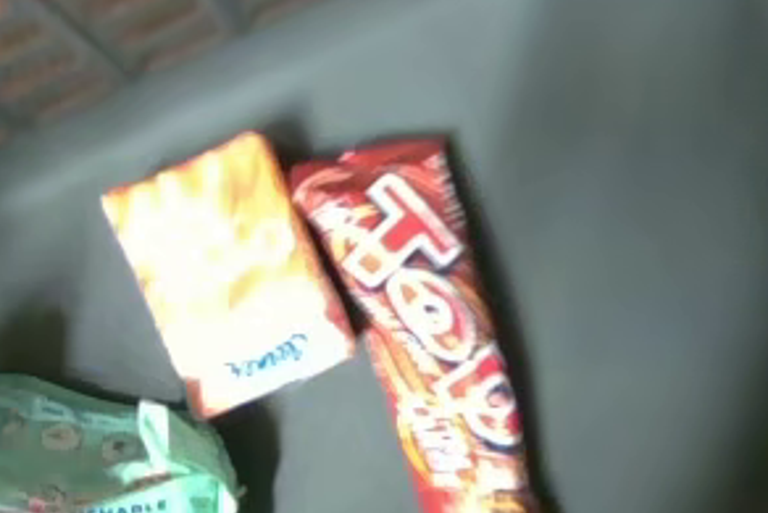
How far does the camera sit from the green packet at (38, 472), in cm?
25.6 cm
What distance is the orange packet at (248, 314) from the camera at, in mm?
256 mm
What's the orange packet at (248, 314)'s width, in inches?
2.0 in
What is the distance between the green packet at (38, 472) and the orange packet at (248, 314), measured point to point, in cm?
8.0 cm
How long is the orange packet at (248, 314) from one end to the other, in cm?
7.2 cm
